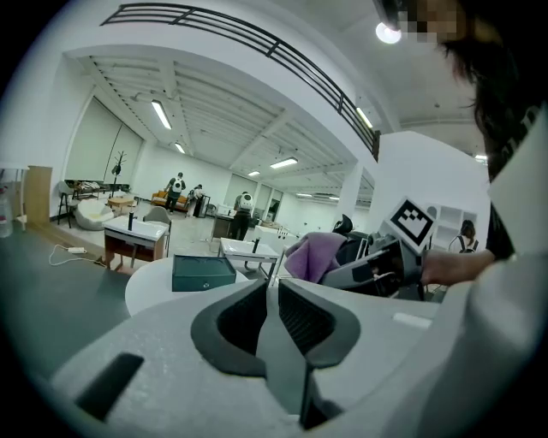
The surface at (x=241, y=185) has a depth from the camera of 516.4cm.
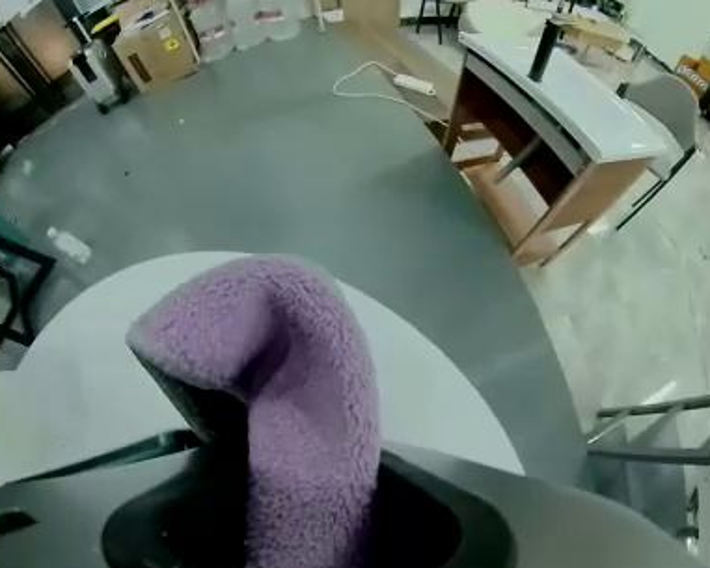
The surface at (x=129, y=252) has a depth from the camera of 100.7cm.
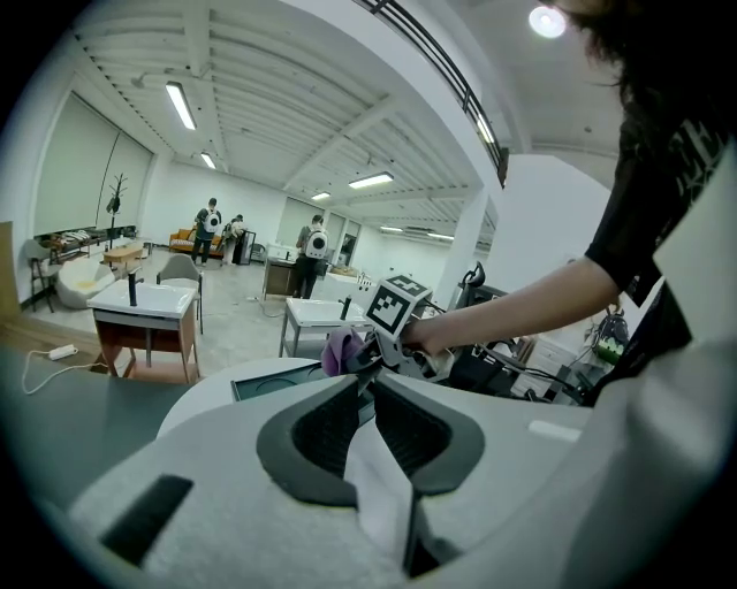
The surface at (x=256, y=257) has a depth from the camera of 464.1cm.
